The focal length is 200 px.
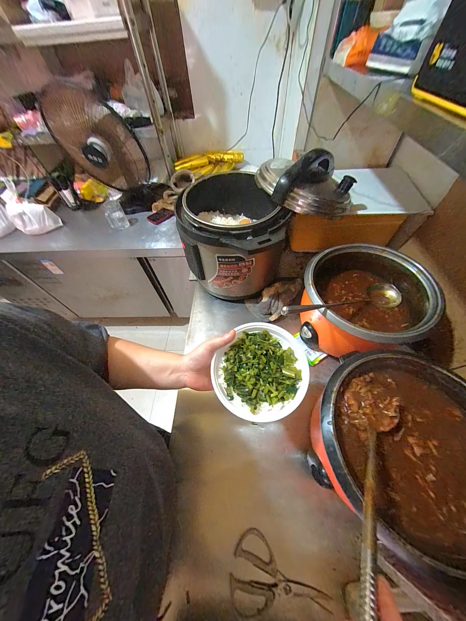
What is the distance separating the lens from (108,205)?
93.3 centimetres

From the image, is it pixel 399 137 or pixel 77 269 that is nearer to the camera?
pixel 399 137

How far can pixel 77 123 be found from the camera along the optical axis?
34.55 inches

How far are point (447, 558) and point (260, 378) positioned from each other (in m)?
0.324

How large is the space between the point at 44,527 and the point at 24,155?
1.523m

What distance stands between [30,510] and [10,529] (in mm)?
14

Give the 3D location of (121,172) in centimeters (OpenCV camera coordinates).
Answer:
(-59.4, -73.6, 106.3)

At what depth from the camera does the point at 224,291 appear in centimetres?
70.3

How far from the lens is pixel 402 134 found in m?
0.686

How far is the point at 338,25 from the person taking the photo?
67.4 cm

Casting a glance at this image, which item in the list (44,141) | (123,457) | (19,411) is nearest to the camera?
(19,411)

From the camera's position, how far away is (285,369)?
0.351m

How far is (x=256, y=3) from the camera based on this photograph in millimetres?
654

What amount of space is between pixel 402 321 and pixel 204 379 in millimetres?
516

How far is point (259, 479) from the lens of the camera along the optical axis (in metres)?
0.483

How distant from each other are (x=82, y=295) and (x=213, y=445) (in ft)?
3.980

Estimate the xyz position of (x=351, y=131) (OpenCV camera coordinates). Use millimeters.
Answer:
(408, -616, 688)

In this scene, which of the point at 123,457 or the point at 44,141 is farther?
the point at 44,141

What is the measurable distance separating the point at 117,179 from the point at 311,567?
1599 mm

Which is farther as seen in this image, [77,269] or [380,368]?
[77,269]

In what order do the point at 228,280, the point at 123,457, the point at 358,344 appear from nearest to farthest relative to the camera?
the point at 123,457, the point at 358,344, the point at 228,280

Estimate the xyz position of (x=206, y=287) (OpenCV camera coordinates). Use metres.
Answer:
(-0.097, -0.085, 0.733)

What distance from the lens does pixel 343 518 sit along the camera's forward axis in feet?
1.433
